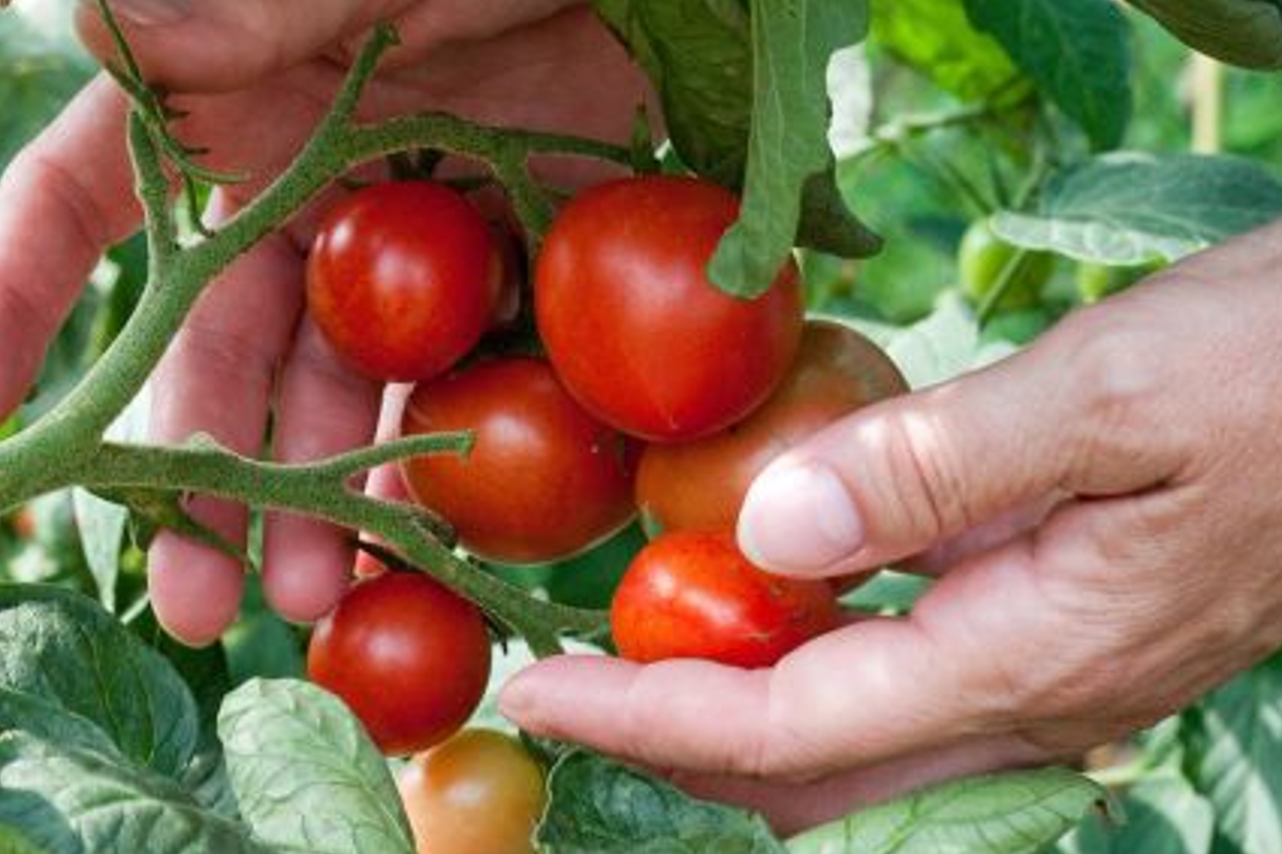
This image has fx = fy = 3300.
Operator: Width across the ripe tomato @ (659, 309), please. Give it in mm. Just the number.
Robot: 42
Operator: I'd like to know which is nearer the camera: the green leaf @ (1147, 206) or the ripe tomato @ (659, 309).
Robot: ripe tomato
